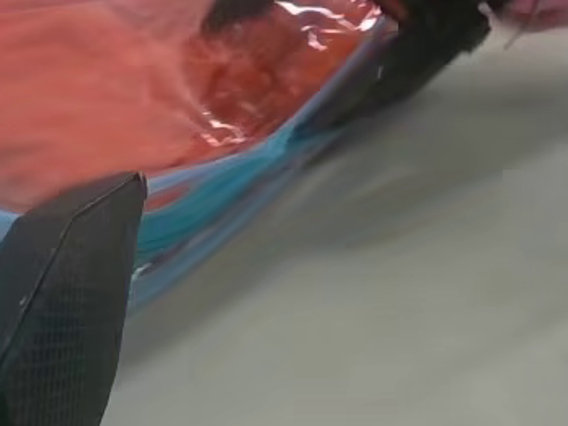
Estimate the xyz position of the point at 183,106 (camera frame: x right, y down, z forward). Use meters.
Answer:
(-0.034, -0.036, 0.217)

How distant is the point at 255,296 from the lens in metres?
0.197

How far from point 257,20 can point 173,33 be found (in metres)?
0.032

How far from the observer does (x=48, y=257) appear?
0.069 m

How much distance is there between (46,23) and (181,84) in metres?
0.055

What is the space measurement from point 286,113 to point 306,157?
0.019m

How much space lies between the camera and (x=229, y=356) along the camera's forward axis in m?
0.182

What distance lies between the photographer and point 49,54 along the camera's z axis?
0.219 m

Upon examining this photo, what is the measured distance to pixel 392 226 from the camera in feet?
0.737

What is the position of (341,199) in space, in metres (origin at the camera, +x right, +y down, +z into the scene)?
(0.021, -0.005, 0.231)

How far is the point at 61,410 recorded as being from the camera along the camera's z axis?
0.070m

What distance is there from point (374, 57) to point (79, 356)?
0.184m

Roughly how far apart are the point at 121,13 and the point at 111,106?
0.173ft

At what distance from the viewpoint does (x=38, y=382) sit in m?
0.065

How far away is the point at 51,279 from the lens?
0.224 ft

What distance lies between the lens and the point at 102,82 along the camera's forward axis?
21.7 cm

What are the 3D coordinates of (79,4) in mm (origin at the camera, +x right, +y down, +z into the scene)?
(-78, -79, 238)
